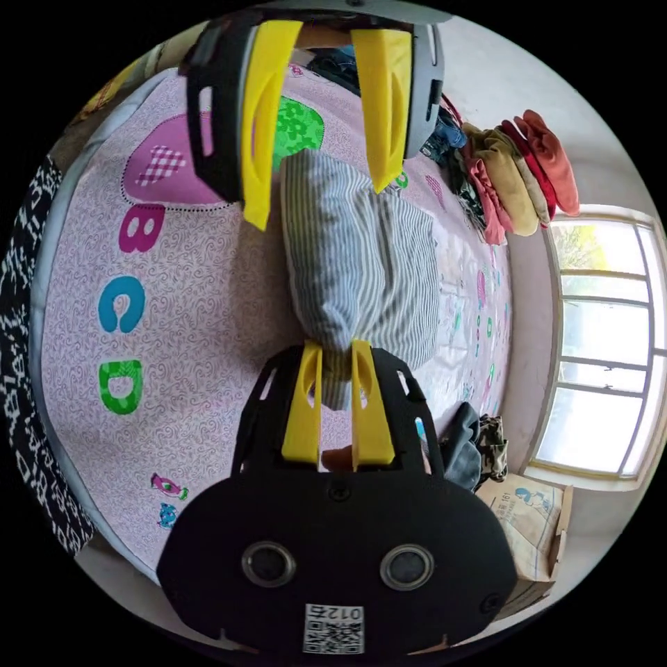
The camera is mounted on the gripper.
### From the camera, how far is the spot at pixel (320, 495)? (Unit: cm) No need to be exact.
approximately 4 centimeters

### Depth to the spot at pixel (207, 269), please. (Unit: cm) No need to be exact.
approximately 14 centimeters

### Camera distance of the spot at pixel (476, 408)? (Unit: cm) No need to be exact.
approximately 70 centimeters

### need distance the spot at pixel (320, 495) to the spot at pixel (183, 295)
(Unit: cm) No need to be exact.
approximately 17 centimeters

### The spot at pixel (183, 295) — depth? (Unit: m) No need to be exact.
approximately 0.13 meters

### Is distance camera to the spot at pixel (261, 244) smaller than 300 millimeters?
yes

